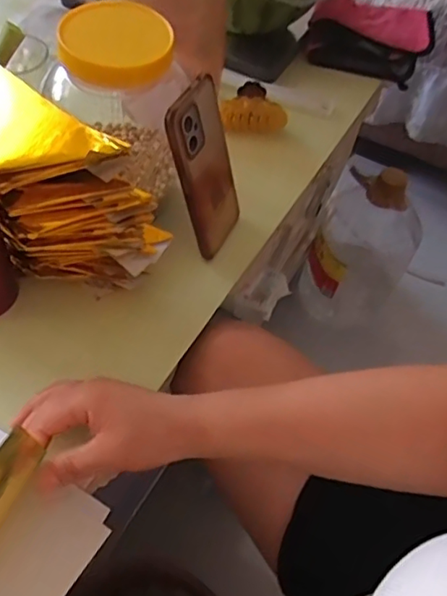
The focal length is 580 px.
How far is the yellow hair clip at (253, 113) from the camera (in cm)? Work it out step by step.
Edge pixels: (220, 113), (288, 116)
Physical span parallel to the image plane ≈ 8.0 cm
Span in the image = √((288 - 220)² + (116 - 113)²) = 68 px
Depth = focal length × physical span / span in the image = 580 × 8.0 / 68 = 68.2 cm
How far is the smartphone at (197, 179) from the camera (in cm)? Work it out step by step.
Edge pixels: (186, 89), (218, 251)
Physical span parallel to the image plane ≈ 15.3 cm
Span in the image = √((218 - 186)² + (251 - 89)²) = 165 px
Depth = focal length × physical span / span in the image = 580 × 15.3 / 165 = 53.8 cm
